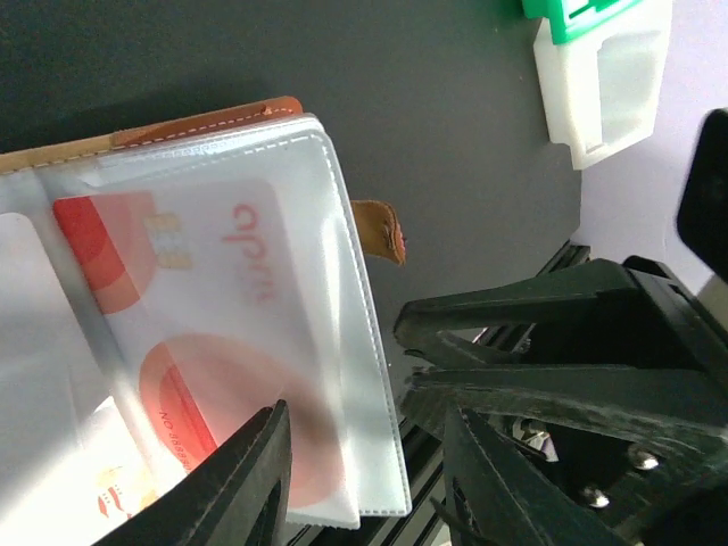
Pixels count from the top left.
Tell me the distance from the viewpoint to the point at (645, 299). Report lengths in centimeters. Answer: It's roughly 14.4 cm from the lens.
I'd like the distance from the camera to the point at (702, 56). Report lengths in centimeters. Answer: 48.0 cm or so.
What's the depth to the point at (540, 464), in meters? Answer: It's about 0.141 m away.
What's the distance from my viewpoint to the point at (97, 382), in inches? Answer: Roughly 3.8 in from the viewpoint.
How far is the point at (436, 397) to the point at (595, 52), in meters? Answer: Around 0.300 m, point to point.
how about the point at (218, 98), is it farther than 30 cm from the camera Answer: no
